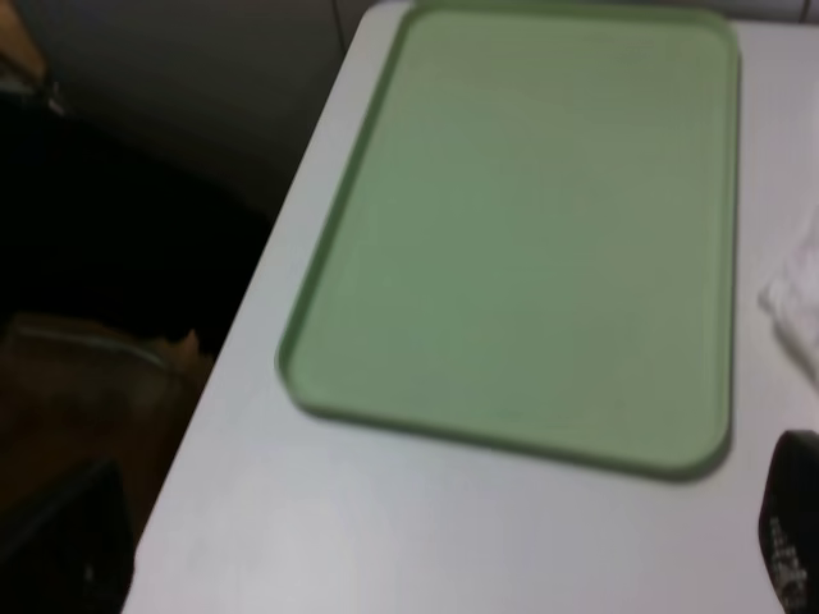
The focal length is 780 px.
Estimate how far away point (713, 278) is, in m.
0.421
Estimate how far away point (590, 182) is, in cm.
46.6
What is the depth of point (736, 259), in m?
0.432
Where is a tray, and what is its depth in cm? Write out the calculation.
Position in the image: (518, 282)
Endpoints: (324, 229), (732, 245)
Apparent size = sqrt((732 - 324)**2 + (245 - 229)**2) = 408 px
True size ~ 23.3 cm
Depth = focal length * true size / apparent size = 780 * 23.3 / 408 = 44.5 cm
